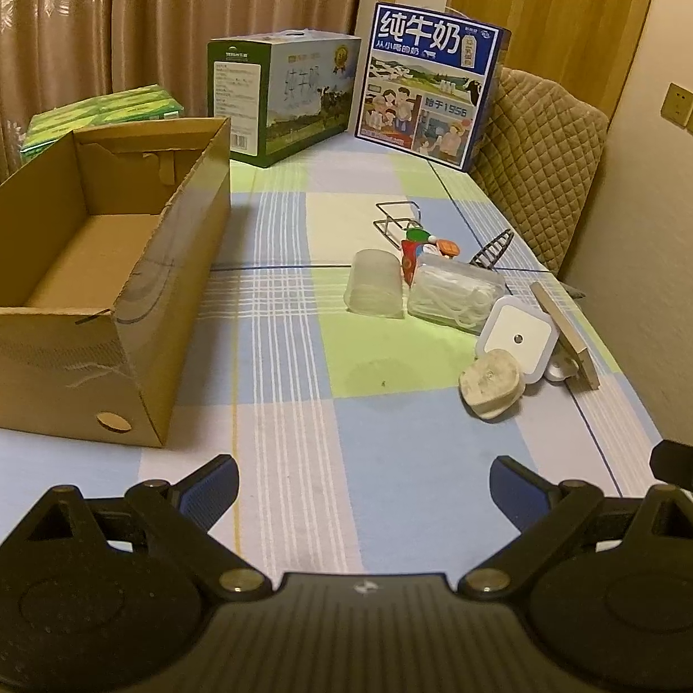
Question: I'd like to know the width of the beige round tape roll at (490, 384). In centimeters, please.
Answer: 5.4cm

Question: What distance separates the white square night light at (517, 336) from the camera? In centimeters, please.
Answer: 34.6cm

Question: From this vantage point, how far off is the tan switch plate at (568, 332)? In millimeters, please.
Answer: 329mm

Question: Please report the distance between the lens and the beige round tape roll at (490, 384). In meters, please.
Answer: 0.316m

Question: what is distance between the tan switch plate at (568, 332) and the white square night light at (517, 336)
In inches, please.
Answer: 1.8in

